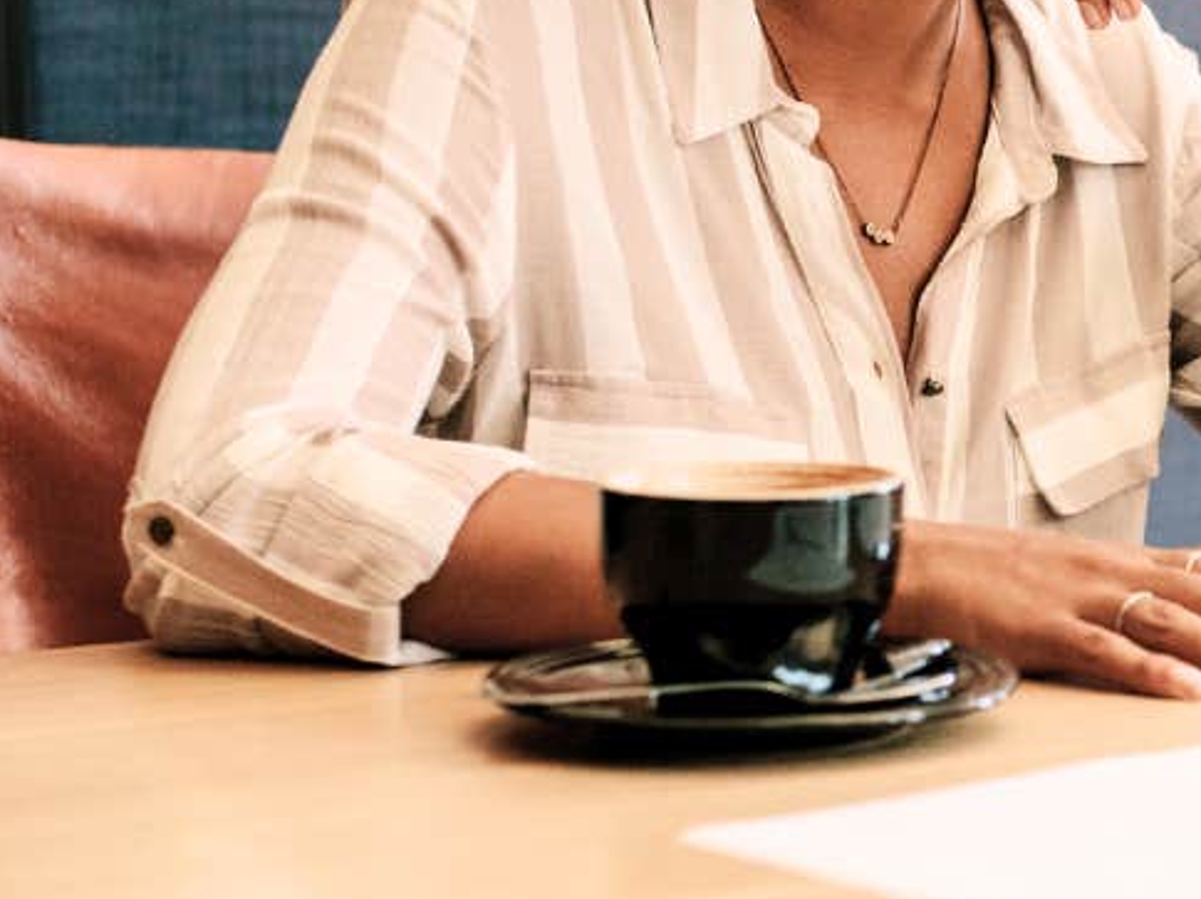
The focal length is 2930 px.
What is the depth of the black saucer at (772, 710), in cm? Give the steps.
Edges: (484, 690), (1013, 690)
Physical size parallel to the image plane ≈ 15.9 cm
Size in the image = 1013 - 484 = 529 px
Depth = focal length · physical size / size in the image = 2930 · 15.9 / 529 = 88.1 cm
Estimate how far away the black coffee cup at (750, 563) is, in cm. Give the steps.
Edges: (603, 577), (898, 577)
Physical size parallel to the image plane ≈ 8.8 cm
Size in the image = 898 - 603 = 295 px
Depth = focal length · physical size / size in the image = 2930 · 8.8 / 295 = 87.4 cm
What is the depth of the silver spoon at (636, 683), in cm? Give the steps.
Edges: (486, 677), (958, 674)
Physical size parallel to the image plane ≈ 14.5 cm
Size in the image = √((958 - 486)² + (677 - 674)²) = 472 px
Depth = focal length · physical size / size in the image = 2930 · 14.5 / 472 = 90.0 cm
